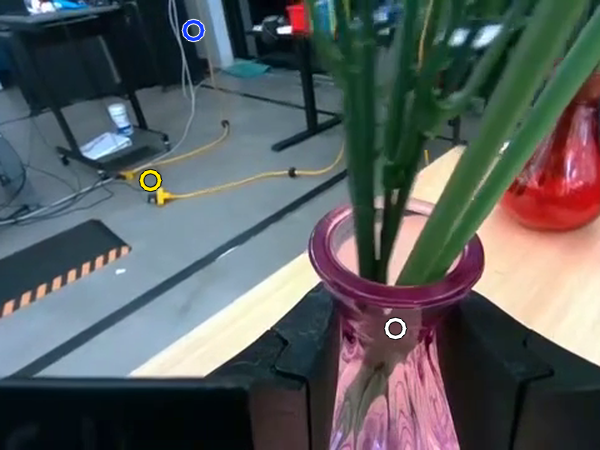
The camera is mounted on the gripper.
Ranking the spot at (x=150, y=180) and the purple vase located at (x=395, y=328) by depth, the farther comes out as the spot at (x=150, y=180).
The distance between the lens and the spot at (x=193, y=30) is 155.5 inches.
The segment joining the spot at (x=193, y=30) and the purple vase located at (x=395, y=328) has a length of 173.7 inches.
